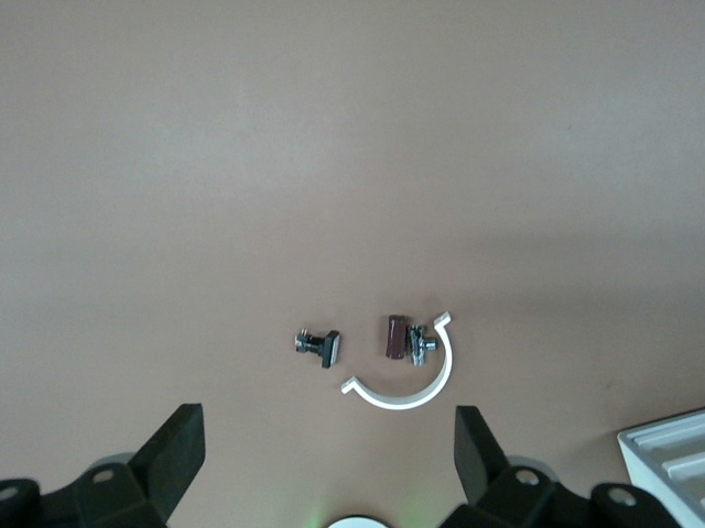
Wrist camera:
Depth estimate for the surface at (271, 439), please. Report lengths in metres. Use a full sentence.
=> The camera sees the surface at (271, 439) at a depth of 0.70 m.
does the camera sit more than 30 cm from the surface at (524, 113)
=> Yes
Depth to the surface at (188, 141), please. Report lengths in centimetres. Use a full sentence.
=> The estimated depth of the surface at (188, 141) from the camera is 62 cm.
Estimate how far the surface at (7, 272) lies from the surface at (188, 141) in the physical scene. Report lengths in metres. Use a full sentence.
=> Measured point to point, the surface at (188, 141) and the surface at (7, 272) are 0.37 m apart.
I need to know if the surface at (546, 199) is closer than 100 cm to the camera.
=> Yes
